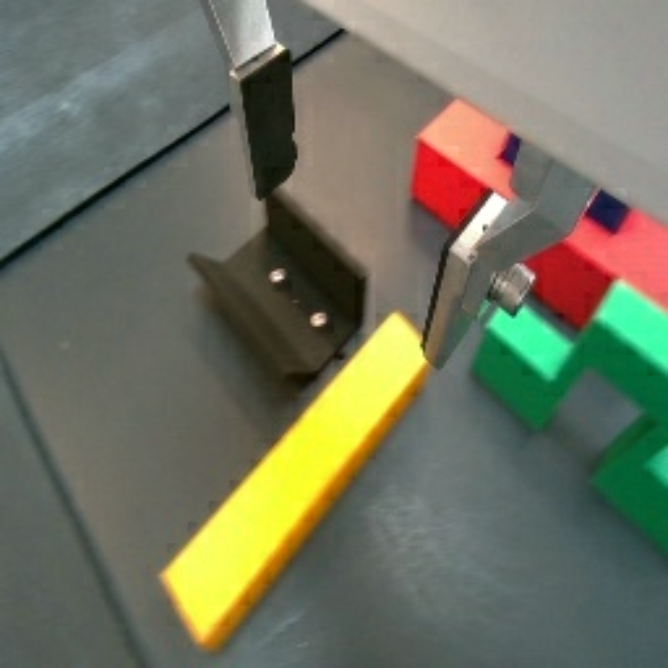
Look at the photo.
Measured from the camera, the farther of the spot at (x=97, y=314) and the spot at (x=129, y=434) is the spot at (x=97, y=314).
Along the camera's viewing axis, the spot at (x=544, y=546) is 266 mm out.
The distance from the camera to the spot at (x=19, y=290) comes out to 363 mm.
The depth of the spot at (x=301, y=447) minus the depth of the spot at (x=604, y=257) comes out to -43 mm.
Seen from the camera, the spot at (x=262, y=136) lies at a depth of 162 mm.
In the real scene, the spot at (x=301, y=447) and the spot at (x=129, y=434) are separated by 138 mm, point to point.
